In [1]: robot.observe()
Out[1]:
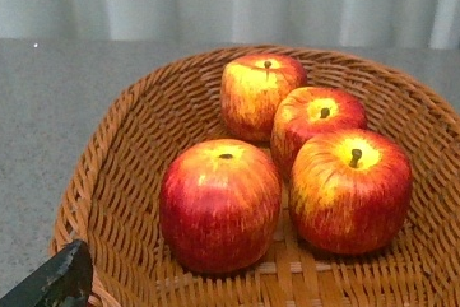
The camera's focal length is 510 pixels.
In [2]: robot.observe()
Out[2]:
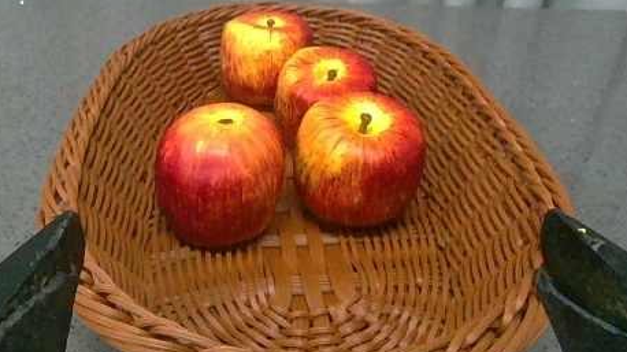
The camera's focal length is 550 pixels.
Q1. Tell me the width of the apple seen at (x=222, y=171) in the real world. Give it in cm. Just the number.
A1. 6.3

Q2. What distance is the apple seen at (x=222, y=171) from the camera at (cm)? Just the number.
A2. 25.5

